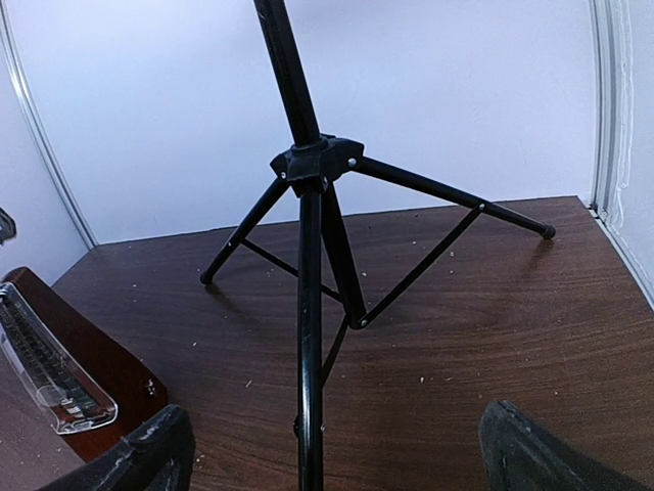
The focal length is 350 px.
**What depth would a depth sensor at the camera report for pixel (279, 445)?**
25.2 centimetres

**Please determine whether pixel (59, 221) is closer to the camera than pixel (86, 28). True or false?**
false

**Not the pixel distance, the real one: how far is pixel (279, 445) from pixel (504, 365)?**
20.2 centimetres

**Looking at this photo, what's the depth of pixel (317, 80)?**
47.8 centimetres

